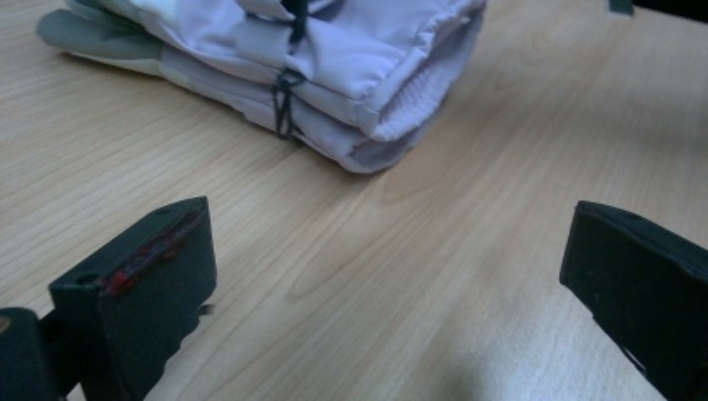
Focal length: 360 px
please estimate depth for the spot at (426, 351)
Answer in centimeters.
11.8 centimeters
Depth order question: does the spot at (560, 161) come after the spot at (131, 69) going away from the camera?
no
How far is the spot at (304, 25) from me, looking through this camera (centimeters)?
15.3 centimeters
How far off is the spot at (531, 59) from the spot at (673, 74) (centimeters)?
9.8 centimeters
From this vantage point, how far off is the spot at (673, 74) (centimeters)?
25.5 centimeters
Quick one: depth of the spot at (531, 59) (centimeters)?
26.2 centimeters
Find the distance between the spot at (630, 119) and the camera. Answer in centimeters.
21.5 centimeters
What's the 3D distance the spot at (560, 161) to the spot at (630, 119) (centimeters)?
7.1 centimeters
